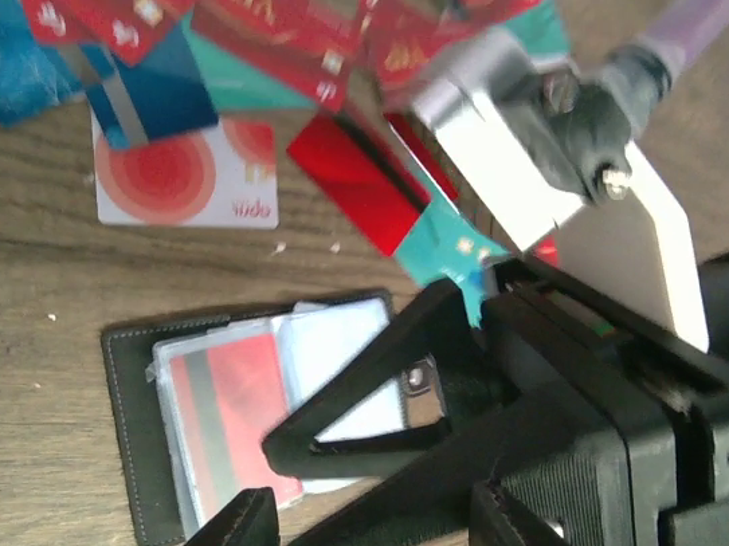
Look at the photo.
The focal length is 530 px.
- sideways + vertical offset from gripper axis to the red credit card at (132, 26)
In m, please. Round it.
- left: 0.11 m, then up: 0.10 m
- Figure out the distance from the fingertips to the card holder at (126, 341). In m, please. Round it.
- 0.18 m
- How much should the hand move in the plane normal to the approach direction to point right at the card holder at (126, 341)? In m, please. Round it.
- left: 0.11 m, then down: 0.04 m
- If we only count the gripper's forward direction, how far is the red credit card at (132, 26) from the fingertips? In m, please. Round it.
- 0.20 m
